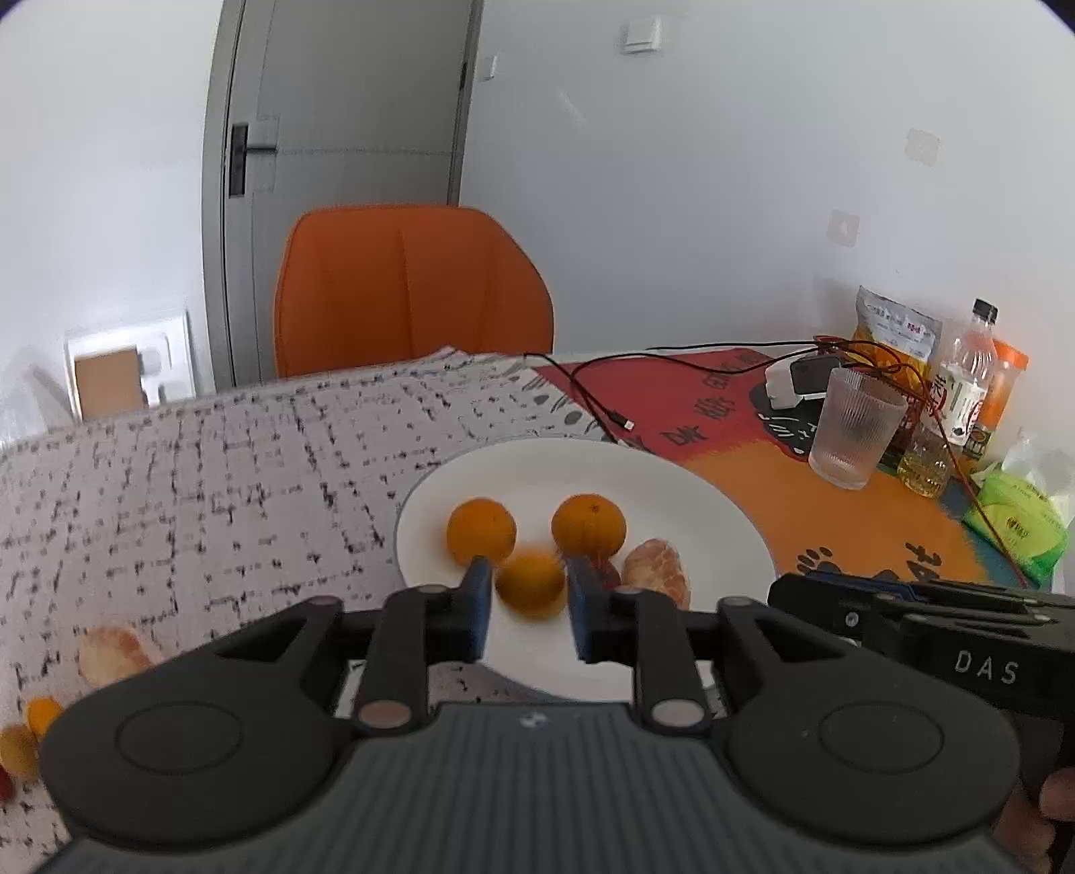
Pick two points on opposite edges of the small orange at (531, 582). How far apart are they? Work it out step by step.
Real size ≈ 2.2 cm
Edges: (531, 547), (531, 618)
Size in pixels = 618 − 547 = 71 px
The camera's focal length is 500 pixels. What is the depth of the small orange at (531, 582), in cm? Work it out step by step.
Distance = focal length × real size ÷ size in pixels = 500 × 2.2 ÷ 71 = 15.5 cm
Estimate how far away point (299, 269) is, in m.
0.61
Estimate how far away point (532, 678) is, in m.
0.19
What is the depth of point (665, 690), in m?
0.07
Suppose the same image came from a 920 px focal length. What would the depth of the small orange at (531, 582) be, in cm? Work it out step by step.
Distance = focal length × real size ÷ size in pixels = 920 × 2.2 ÷ 71 = 28.5 cm
